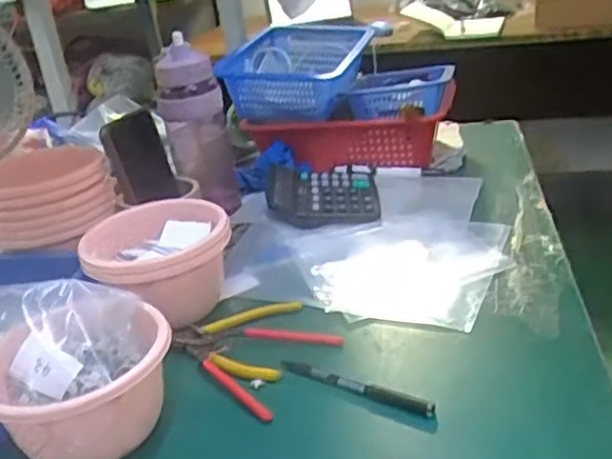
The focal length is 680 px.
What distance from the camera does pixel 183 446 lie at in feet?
1.796

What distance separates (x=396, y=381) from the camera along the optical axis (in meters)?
0.568

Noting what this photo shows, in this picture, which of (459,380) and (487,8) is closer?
(459,380)

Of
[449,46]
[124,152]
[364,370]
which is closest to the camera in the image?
[364,370]

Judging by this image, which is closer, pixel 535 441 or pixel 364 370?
pixel 535 441

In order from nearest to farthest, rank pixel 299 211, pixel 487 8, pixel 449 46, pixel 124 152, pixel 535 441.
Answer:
pixel 535 441, pixel 124 152, pixel 299 211, pixel 449 46, pixel 487 8

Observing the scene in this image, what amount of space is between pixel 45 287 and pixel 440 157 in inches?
25.56

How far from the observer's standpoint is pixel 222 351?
0.641 meters

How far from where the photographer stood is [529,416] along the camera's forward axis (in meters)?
0.541

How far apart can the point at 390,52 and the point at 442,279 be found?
1640 mm

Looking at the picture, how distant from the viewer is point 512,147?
3.606ft

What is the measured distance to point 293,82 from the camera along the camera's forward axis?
94.7 cm

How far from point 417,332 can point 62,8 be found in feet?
7.378

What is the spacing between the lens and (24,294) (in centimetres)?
56.3

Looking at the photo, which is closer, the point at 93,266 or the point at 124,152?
the point at 93,266

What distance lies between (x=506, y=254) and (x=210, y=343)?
34.7cm

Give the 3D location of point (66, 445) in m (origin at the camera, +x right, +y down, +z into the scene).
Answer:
(-0.176, 0.160, 0.502)

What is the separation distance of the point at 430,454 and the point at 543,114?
2188 mm

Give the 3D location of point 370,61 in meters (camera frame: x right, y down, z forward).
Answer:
(0.218, -0.570, 2.283)

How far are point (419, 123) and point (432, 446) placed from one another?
0.550 m

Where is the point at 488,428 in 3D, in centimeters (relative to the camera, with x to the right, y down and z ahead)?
(14.4, 15.8, 53.3)

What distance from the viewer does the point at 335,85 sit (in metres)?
0.951

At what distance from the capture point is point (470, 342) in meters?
0.616
